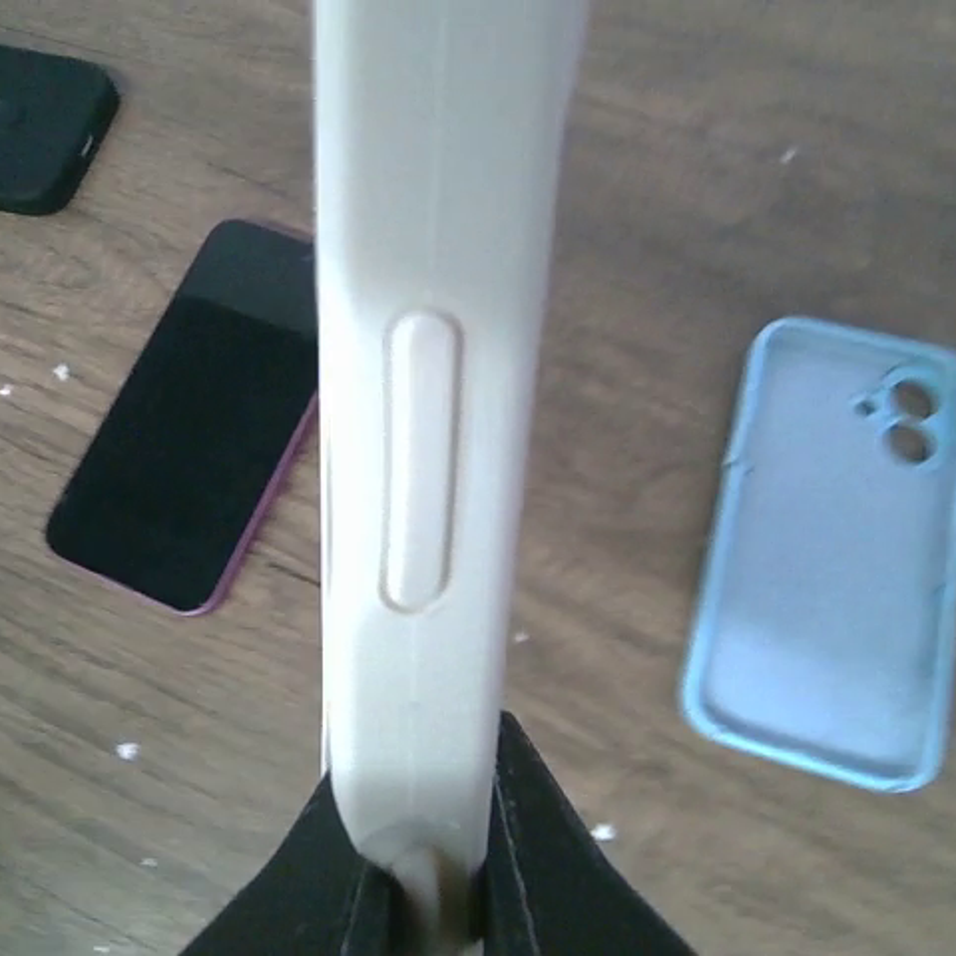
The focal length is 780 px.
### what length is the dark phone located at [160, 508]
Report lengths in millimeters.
Maybe 144mm.

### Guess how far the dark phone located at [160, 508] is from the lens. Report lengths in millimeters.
The camera is 273mm from the dark phone located at [160, 508].

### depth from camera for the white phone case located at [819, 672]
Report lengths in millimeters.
Somewhere near 249mm.

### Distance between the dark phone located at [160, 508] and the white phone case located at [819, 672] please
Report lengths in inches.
Roughly 9.0in in a straight line.

